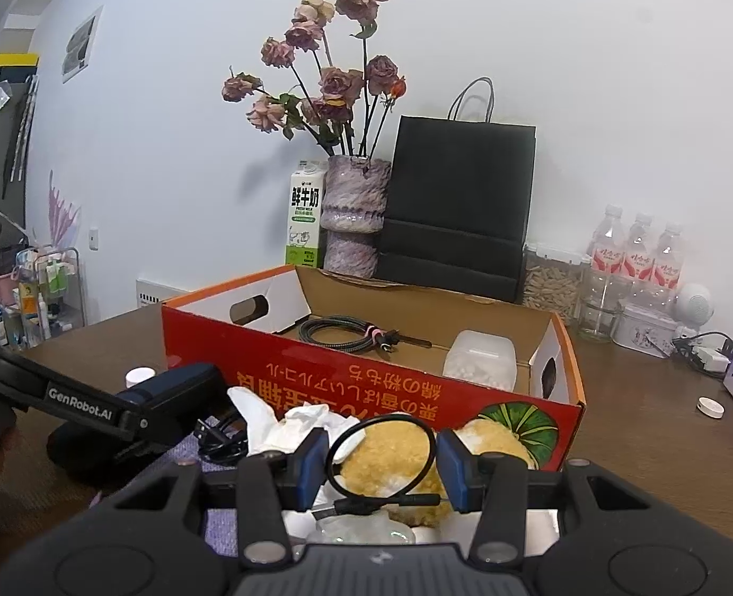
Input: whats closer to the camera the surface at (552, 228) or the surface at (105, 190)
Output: The surface at (552, 228).
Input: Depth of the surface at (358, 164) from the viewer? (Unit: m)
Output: 0.714m.
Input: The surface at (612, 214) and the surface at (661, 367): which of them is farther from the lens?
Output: The surface at (612, 214).
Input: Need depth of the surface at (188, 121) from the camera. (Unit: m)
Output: 1.045m.
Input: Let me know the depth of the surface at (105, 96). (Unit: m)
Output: 1.238m.
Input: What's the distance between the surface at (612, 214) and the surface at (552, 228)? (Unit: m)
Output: 0.126m.
